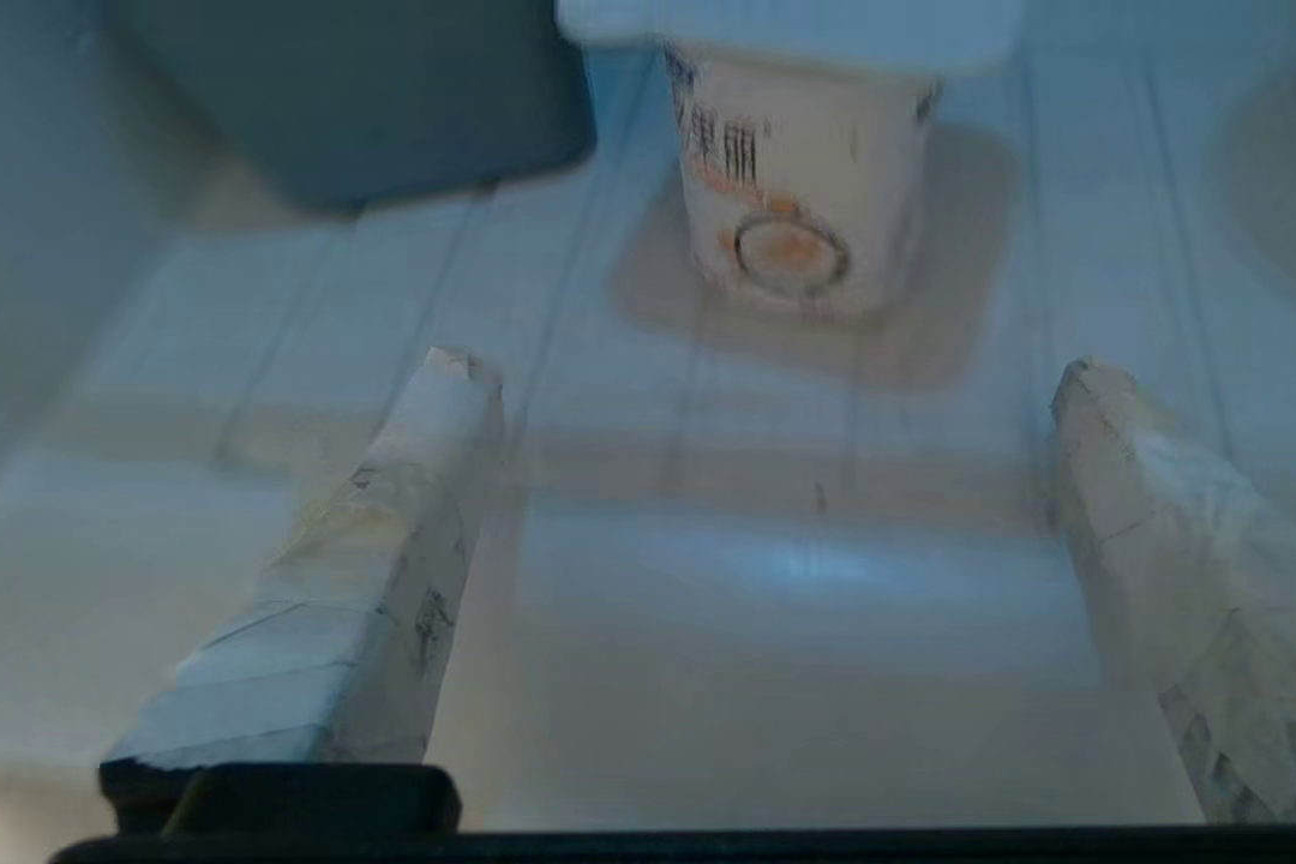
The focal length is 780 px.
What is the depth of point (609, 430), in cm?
14.4
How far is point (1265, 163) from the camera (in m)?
0.158
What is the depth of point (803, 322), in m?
0.159
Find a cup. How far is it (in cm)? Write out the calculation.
Pixel: (802, 180)
Edges: (681, 171), (917, 204)
Span in pixels = sqrt((917 - 681)^2 + (204 - 171)^2) = 238 px
Physical span: about 4.3 cm
Distance from the camera = focal length * physical span / span in pixels = 780 * 4.3 / 238 = 14.1 cm
